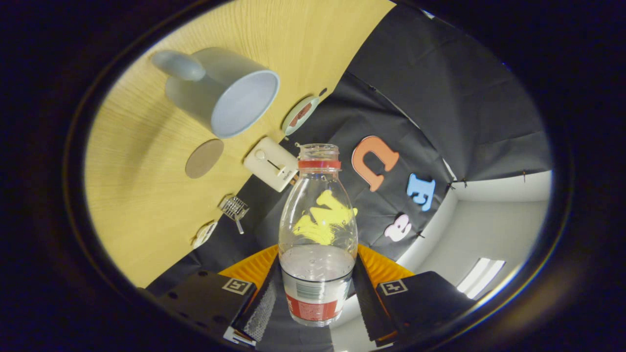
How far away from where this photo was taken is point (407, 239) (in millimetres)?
1118

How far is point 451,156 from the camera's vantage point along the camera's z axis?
939mm

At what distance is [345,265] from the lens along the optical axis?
0.318ft

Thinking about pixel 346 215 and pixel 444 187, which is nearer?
pixel 346 215

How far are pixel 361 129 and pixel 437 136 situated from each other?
612mm

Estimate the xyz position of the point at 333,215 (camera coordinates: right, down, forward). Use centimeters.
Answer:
(1.1, 2.5, 10.2)

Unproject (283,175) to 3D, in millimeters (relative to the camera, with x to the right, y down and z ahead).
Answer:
(-96, -20, 453)

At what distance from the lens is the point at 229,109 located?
9.9cm

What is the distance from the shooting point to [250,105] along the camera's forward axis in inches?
4.79

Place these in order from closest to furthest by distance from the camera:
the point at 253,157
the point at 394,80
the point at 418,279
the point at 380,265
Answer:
the point at 418,279 → the point at 380,265 → the point at 253,157 → the point at 394,80

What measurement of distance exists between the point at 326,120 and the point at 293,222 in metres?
0.83

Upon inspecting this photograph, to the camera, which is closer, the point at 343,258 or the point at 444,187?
the point at 343,258

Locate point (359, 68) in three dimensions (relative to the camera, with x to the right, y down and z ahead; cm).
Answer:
(25.3, -78.6, 71.0)

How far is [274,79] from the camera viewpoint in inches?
4.49

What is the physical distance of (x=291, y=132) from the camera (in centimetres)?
60.5

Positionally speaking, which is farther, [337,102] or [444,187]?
[444,187]

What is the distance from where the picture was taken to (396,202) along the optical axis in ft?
3.34

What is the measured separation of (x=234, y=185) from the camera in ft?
1.74

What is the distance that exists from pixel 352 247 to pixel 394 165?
3.287ft

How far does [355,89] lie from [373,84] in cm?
13.4

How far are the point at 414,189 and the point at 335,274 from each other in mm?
1192

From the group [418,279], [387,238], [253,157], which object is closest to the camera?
[418,279]

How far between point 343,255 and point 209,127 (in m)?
0.15
